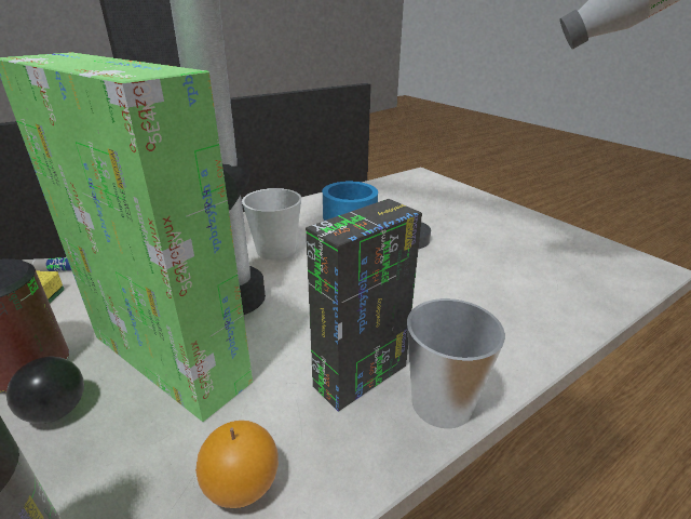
How much farther from the viewer is the cup at (275, 224) than the box at (361, 297)? In meters, please.
Answer:
Something like 0.244 meters.
How far does the camera sit from point (464, 453)? In meters, please.
Answer:
0.369 meters or so.
please estimate depth for point (476, 308)
In meters, please.
Answer:
The camera is 0.387 meters from point (476, 308).
what is distance of point (379, 313) to the camera
In meters, please.
Answer:
0.380 meters from the camera.
So how much further back is point (326, 146) than point (242, 375), then? In meters, please.
Answer:
Close to 0.664 meters.
How far from the camera would you say point (245, 140) is? In meters, please.
Answer:
About 0.947 meters from the camera.
Quick one: depth of point (271, 201)? In meters, please.
Answer:
The depth is 0.659 meters.
